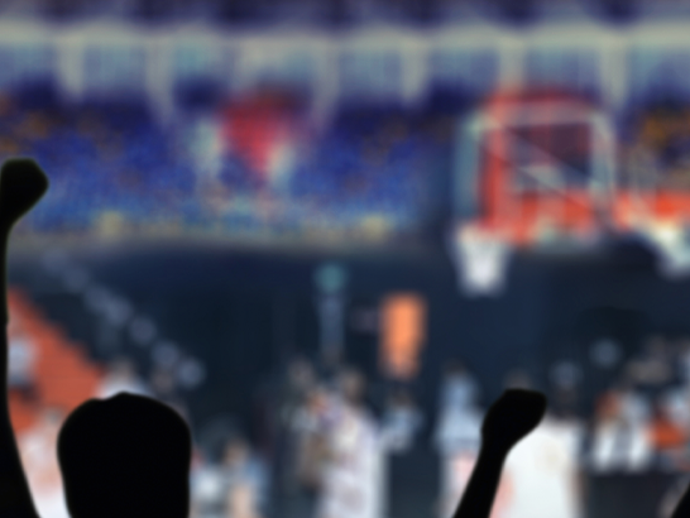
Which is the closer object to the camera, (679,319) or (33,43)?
(679,319)

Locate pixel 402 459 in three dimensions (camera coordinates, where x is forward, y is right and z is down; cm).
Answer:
(1608, 61, 212)

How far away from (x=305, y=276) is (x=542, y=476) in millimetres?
12201

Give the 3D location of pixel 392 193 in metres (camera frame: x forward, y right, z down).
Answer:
(22.30, 0.69, -0.95)

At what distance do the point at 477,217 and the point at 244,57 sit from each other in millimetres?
8954

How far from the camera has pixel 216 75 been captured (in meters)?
28.8

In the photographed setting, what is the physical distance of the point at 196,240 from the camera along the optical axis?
21.1 metres

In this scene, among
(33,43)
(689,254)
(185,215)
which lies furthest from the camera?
(33,43)

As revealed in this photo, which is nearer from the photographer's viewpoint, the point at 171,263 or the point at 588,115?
the point at 171,263

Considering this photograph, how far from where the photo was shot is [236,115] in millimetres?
27630

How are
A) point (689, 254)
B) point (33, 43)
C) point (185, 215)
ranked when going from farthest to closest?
1. point (33, 43)
2. point (185, 215)
3. point (689, 254)

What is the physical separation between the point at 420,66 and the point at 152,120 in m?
5.06

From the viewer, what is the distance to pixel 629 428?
11.6m

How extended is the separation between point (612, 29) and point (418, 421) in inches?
449

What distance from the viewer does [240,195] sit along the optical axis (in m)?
23.6

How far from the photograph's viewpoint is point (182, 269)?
20.9 m

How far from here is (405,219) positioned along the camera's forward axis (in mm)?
21601

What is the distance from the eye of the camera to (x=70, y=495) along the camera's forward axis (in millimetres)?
1607

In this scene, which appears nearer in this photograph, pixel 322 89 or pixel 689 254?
pixel 689 254

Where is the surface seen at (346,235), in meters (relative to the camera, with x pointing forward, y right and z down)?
(21.17, 0.02, -0.32)

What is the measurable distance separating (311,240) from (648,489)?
9.02 m

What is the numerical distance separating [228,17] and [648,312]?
12524 mm

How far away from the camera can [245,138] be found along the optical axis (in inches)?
1069
